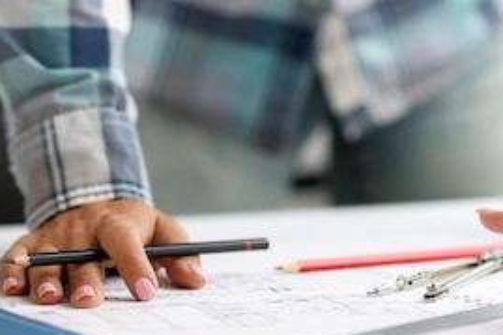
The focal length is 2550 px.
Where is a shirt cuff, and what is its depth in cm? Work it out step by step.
Pixel: (77, 161)
Opposite edges: (14, 174), (141, 148)
Span in pixels = sqrt((141 - 14)**2 + (174 - 148)**2) = 130 px
Real span ~ 8.6 cm
Distance = focal length * real span / span in pixels = 2550 * 8.6 / 130 = 168.7 cm
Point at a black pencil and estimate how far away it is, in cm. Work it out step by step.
Pixel: (146, 249)
Opposite edges: (2, 261), (268, 242)
Span in pixels = sqrt((268 - 2)**2 + (261 - 242)**2) = 267 px
Real span ~ 16.4 cm
Distance = focal length * real span / span in pixels = 2550 * 16.4 / 267 = 156.6 cm
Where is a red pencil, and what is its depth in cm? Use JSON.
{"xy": [395, 257], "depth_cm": 169.4}
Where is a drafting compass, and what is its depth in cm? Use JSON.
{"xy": [449, 276], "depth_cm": 162.6}
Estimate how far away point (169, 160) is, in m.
2.093
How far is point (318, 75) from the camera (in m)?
2.067
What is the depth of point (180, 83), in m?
2.081
